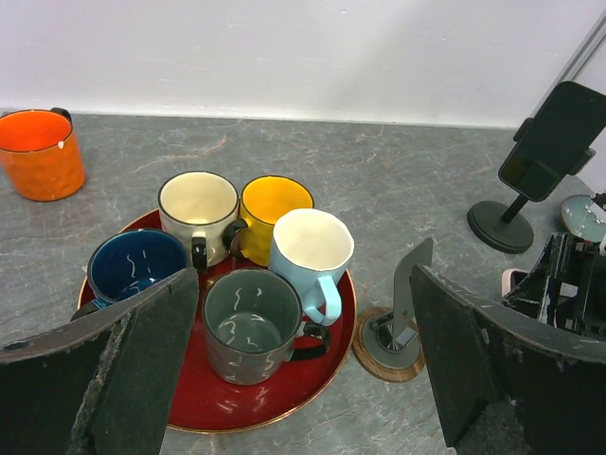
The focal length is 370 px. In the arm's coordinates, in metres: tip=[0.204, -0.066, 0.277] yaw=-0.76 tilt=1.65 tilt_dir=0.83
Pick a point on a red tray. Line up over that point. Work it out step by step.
Red tray: pixel (209, 405)
Spot straight below the gripper: (249, 450)
Error right in the picture ≈ -0.043 m
Error up in the picture ≈ 0.035 m
Picture right, in the arm's axes = (cos(yaw), sin(yaw)) = (cos(-0.76), sin(-0.76)) = (0.725, -0.689)
Picture up, in the arm's axes = (-sin(yaw), cos(yaw)) = (0.689, 0.725)
Move = error right · picture right + error up · picture up = -0.043 · (0.725, -0.689) + 0.035 · (0.689, 0.725) = (-0.007, 0.055) m
Goal = tip + move = (0.204, -0.066) + (-0.007, 0.055) = (0.197, -0.011) m
Length of the move = √((-0.007)² + 0.055²) = 0.055 m
Lined up before the move (within 0.02 m)? 0.055 ≥ 0.02, so no
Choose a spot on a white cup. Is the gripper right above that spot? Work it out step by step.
White cup: pixel (196, 199)
Spot straight below the gripper: (249, 450)
Error right in the picture ≈ -0.099 m
Error up in the picture ≈ 0.254 m
Picture right, in the arm's axes = (cos(yaw), sin(yaw)) = (cos(-0.76), sin(-0.76)) = (0.725, -0.689)
Picture up, in the arm's axes = (-sin(yaw), cos(yaw)) = (0.689, 0.725)
Move = error right · picture right + error up · picture up = -0.099 · (0.725, -0.689) + 0.254 · (0.689, 0.725) = (0.103, 0.252) m
Goal = tip + move = (0.204, -0.066) + (0.103, 0.252) = (0.307, 0.186) m
Length of the move = √(0.103² + 0.252²) = 0.272 m
Lined up (within 0.02 m)? 0.272 ≥ 0.02, so no
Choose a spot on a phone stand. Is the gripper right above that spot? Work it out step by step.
Phone stand: pixel (385, 346)
Spot straight below the gripper: (249, 450)
Error right in the picture ≈ 0.142 m
Error up in the picture ≈ 0.109 m
Picture right, in the arm's axes = (cos(yaw), sin(yaw)) = (cos(-0.76), sin(-0.76)) = (0.725, -0.689)
Picture up, in the arm's axes = (-sin(yaw), cos(yaw)) = (0.689, 0.725)
Move = error right · picture right + error up · picture up = 0.142 · (0.725, -0.689) + 0.109 · (0.689, 0.725) = (0.178, -0.019) m
Goal = tip + move = (0.204, -0.066) + (0.178, -0.019) = (0.382, -0.085) m
Length of the move = √(0.178² + (-0.019)²) = 0.179 m
Lined up (within 0.02 m)? 0.179 ≥ 0.02, so no
